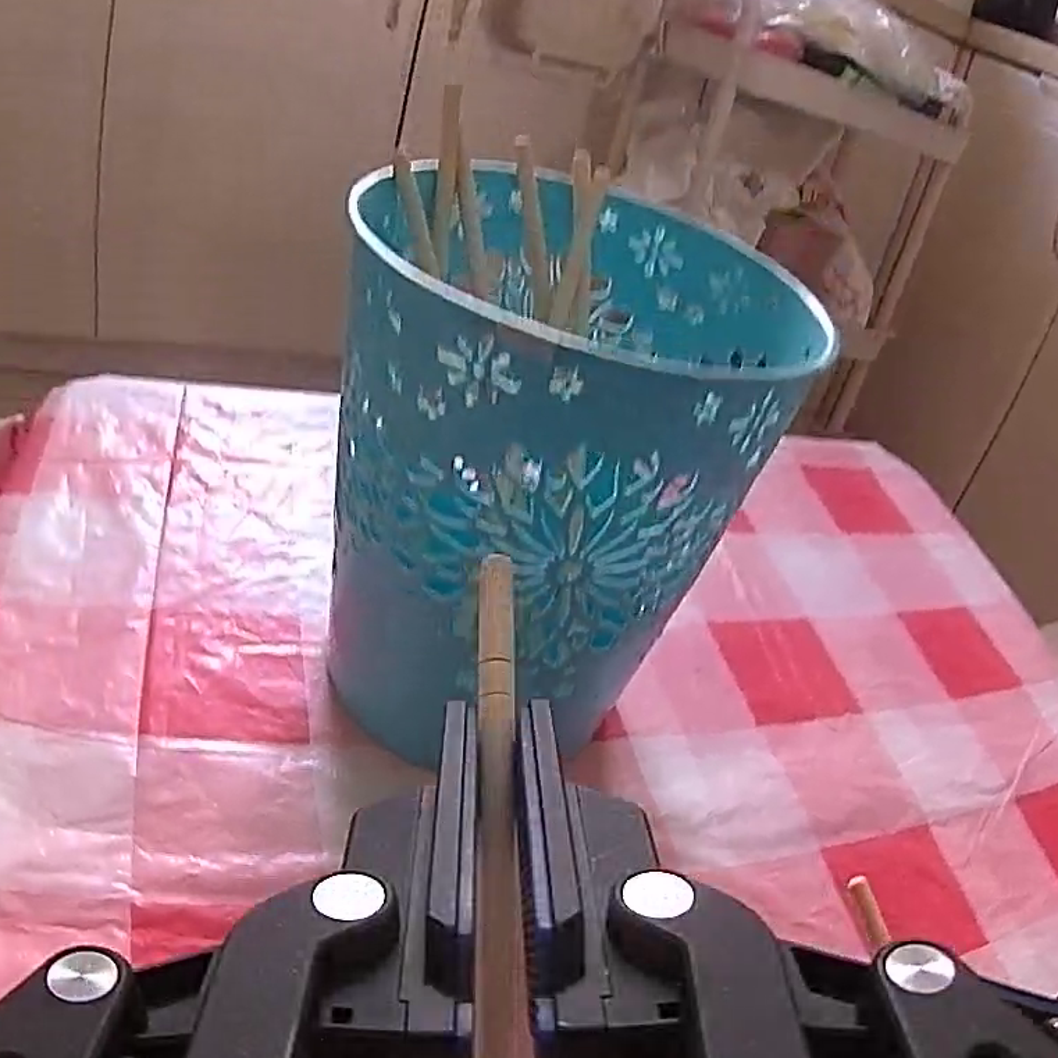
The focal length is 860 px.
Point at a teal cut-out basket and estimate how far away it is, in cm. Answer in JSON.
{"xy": [559, 497], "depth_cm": 18.6}
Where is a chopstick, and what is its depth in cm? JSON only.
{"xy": [495, 997], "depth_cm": 10.9}
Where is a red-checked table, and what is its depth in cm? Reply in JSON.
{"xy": [879, 719], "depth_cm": 32.1}
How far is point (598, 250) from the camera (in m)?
0.27
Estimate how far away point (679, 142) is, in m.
0.85
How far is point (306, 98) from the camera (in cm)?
93.4
